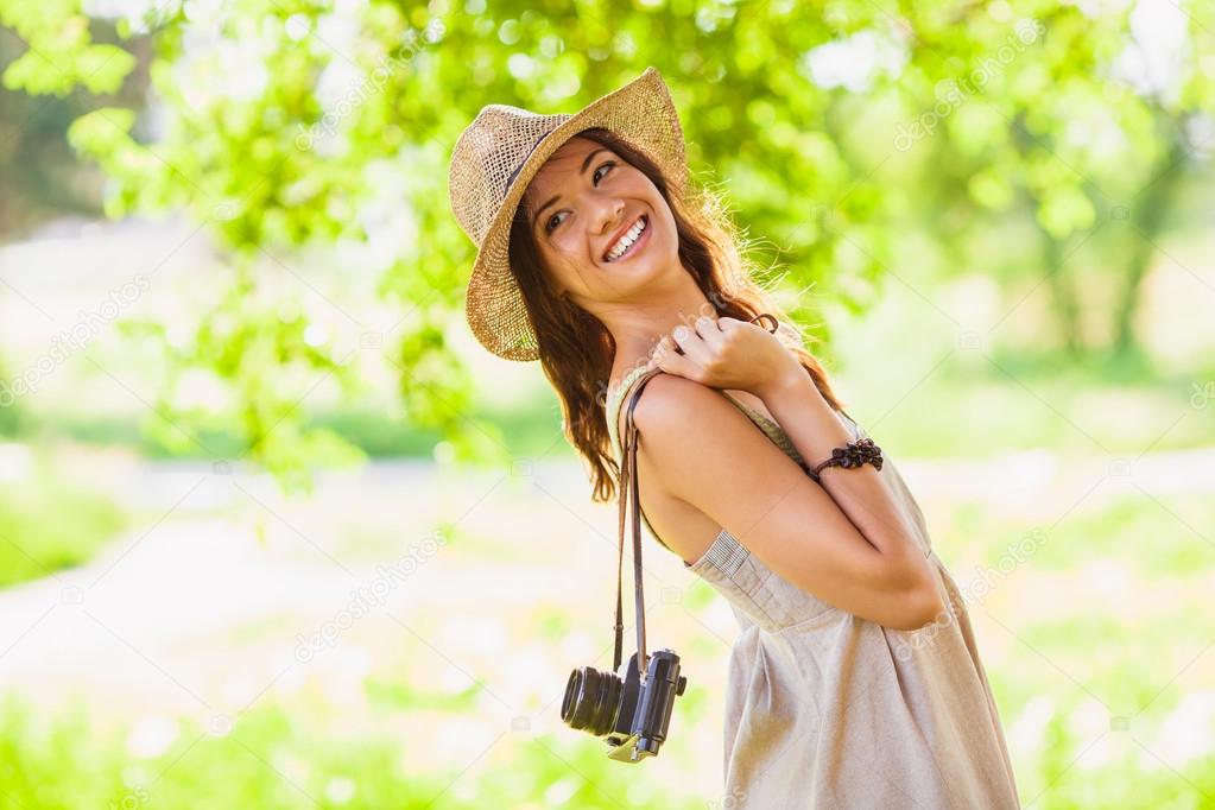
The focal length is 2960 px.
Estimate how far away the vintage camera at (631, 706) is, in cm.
268.8
